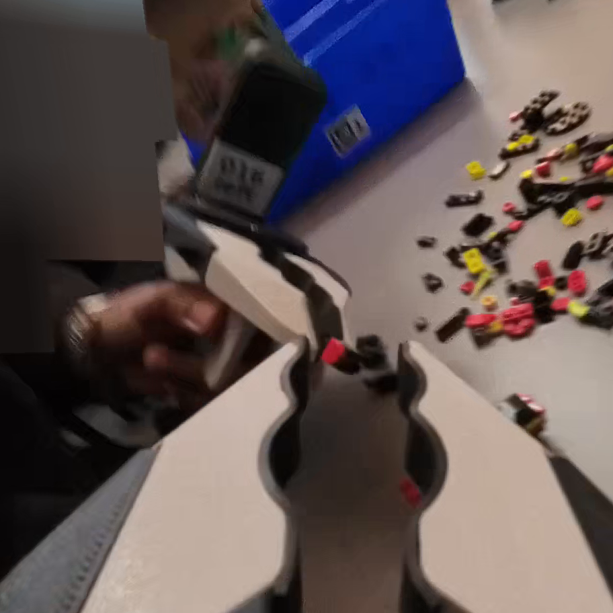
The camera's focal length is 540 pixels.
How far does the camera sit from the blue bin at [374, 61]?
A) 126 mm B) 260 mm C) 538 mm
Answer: C)
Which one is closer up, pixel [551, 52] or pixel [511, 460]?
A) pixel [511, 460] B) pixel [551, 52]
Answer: A)
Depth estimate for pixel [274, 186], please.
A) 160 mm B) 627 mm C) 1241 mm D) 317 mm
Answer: D)
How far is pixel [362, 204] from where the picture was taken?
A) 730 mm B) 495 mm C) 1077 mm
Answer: B)
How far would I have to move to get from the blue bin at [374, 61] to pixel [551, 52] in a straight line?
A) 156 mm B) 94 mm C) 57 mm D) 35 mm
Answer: A)
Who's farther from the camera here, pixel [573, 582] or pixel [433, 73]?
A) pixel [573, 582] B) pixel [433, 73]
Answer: B)
